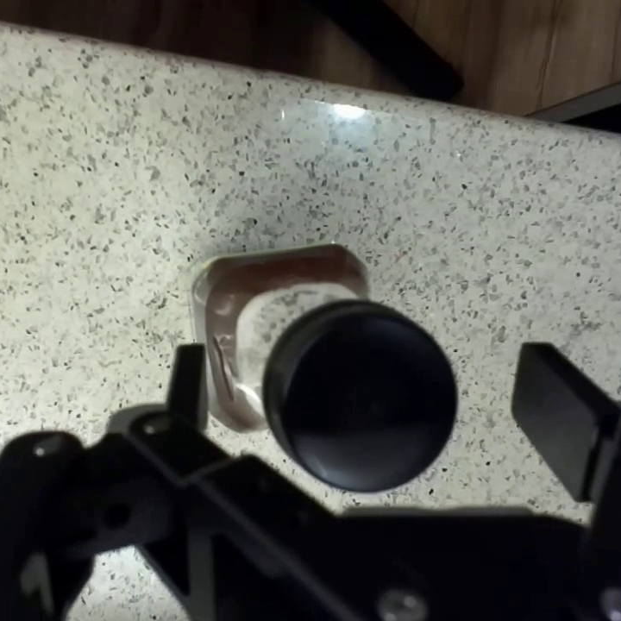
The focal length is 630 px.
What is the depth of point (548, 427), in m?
0.146
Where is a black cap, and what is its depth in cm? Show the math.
Location: (359, 386)
Endpoints: (300, 465), (417, 326)
Apparent size = √((417 − 300)² + (465 − 326)²) = 182 px
Real size ≈ 4.4 cm
Distance from the camera = focal length × real size ÷ apparent size = 630 × 4.4 ÷ 182 = 15.2 cm
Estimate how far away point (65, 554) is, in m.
0.109
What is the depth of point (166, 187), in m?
0.337
